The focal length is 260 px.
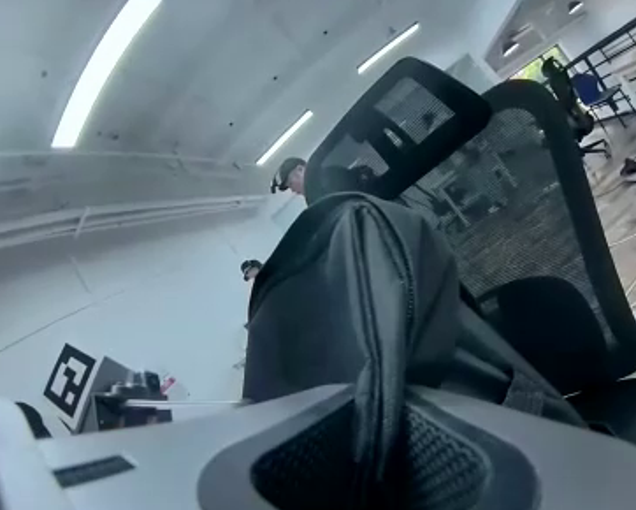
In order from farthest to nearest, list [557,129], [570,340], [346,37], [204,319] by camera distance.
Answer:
[346,37]
[204,319]
[570,340]
[557,129]

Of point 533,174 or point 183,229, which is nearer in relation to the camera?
point 533,174

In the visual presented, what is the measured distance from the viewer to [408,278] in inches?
4.08

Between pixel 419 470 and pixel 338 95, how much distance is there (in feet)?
17.07

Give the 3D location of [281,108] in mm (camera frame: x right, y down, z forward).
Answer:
(-719, -2573, 4478)

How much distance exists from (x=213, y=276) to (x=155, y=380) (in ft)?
12.60

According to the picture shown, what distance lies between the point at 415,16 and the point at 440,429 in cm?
549.5

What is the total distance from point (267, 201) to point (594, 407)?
5.82 meters

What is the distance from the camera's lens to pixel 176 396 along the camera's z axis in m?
2.27

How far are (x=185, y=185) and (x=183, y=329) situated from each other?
86.17 inches

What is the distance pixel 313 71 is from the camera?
4.14m

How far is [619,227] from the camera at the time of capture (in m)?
0.97

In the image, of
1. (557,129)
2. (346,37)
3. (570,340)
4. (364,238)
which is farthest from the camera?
(346,37)

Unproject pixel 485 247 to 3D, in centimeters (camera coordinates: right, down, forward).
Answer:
(26.8, -1.4, 37.2)

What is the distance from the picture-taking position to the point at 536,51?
318.2cm

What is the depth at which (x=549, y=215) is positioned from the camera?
28.8 centimetres

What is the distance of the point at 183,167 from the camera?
402.3cm

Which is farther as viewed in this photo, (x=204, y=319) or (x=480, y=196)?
(x=204, y=319)

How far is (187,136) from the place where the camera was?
3.82 m

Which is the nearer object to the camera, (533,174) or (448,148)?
(533,174)

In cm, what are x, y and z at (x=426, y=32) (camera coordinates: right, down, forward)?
(167.2, -396.8, 362.2)

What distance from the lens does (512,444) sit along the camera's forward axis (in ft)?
0.16

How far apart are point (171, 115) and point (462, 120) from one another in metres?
4.00
